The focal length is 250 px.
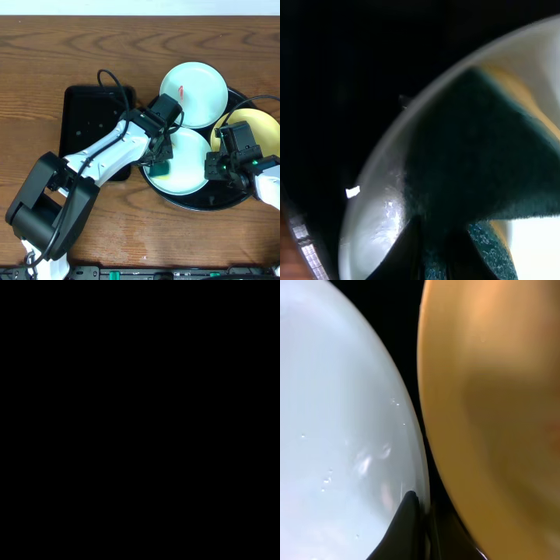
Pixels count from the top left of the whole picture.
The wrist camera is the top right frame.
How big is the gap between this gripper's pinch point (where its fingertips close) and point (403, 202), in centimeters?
1.6

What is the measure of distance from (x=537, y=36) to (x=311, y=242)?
0.401ft

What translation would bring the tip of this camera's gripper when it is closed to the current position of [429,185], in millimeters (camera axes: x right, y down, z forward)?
(0, -16, 6)

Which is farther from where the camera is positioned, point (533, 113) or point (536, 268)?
point (536, 268)

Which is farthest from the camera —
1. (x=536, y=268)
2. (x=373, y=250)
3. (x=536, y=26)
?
(x=536, y=268)

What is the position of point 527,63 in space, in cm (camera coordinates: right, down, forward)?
(4.1, -2.9, 9.4)

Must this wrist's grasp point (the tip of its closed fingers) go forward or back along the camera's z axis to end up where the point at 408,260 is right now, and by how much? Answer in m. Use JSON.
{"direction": "back", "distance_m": 0.033}

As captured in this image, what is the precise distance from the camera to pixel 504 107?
97 millimetres

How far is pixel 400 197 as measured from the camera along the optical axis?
103 mm

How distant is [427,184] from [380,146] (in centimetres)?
2.4

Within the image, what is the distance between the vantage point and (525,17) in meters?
0.09

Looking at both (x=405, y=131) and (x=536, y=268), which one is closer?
(x=405, y=131)

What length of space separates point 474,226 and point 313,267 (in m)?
0.07

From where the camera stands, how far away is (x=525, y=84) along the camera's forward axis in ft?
0.32

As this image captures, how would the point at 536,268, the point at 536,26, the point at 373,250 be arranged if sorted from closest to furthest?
the point at 536,26 < the point at 373,250 < the point at 536,268

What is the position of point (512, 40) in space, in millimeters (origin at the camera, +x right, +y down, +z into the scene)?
(33, -36, 90)

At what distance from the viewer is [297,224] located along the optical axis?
0.347ft

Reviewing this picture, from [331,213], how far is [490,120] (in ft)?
0.24

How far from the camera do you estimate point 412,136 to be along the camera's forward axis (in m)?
0.10

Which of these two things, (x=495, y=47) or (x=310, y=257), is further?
(x=310, y=257)

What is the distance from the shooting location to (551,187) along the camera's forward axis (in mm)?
110

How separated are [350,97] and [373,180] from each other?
34 millimetres

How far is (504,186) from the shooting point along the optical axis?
0.342ft

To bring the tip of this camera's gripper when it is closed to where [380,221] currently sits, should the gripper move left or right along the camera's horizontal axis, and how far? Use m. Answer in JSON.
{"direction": "left", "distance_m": 0.020}

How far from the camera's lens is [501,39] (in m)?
0.09

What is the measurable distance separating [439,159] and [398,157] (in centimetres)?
1.6

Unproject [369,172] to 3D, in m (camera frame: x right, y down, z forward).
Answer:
(-0.020, 0.013, 0.101)
